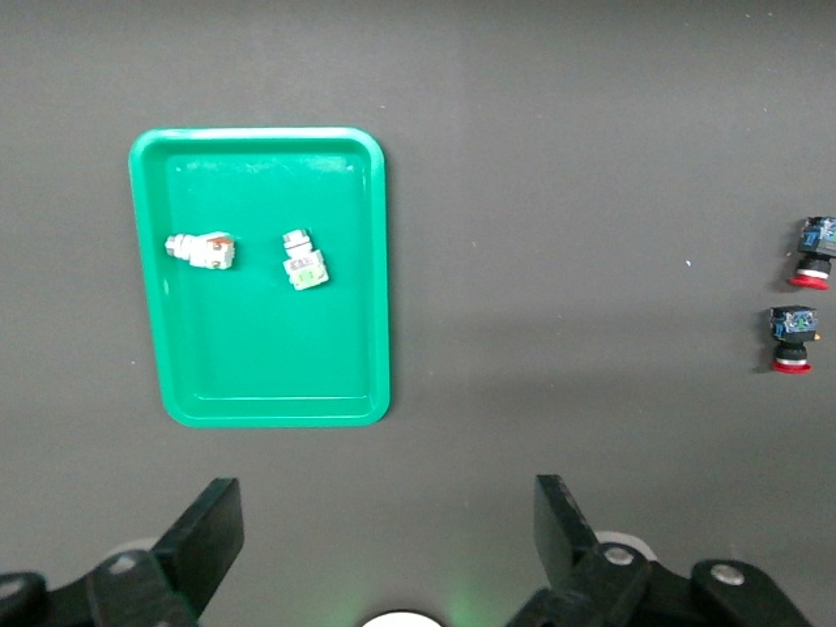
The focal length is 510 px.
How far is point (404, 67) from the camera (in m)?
0.527
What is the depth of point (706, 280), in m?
0.586
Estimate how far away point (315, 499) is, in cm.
65.2
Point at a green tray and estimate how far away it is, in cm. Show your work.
Location: (254, 352)
Opposite edges: (256, 129), (262, 427)
Apparent span = sqrt((262 - 256)^2 + (427 - 129)^2) = 298 px
Actual span: about 33.3 cm
Depth = focal length * actual span / apparent span = 510 * 33.3 / 298 = 57.0 cm
